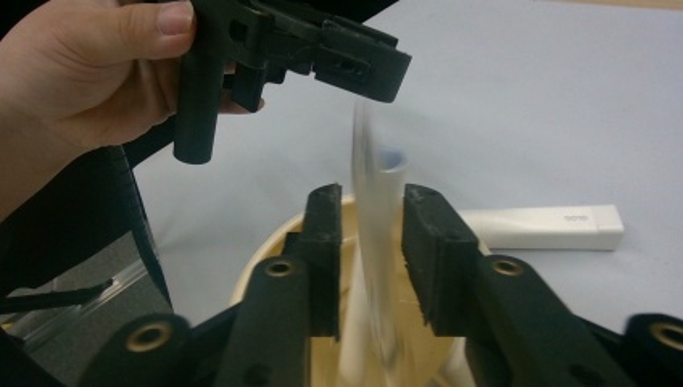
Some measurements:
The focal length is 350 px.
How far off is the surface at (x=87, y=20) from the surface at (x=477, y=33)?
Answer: approx. 38 centimetres
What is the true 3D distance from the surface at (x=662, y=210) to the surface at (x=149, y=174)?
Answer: approx. 47 centimetres
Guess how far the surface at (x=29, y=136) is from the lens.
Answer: approx. 19 centimetres
